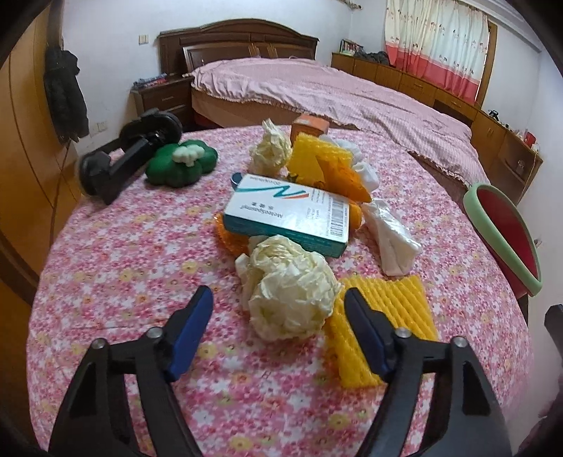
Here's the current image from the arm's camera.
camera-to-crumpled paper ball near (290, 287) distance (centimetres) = 10
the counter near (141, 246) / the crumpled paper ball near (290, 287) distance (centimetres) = 15
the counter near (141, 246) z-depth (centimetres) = 17
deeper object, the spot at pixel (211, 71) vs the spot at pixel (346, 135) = spot at pixel (211, 71)
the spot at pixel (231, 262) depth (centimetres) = 17
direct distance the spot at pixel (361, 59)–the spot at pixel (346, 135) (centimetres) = 317
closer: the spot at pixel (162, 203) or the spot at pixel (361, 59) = spot at pixel (162, 203)
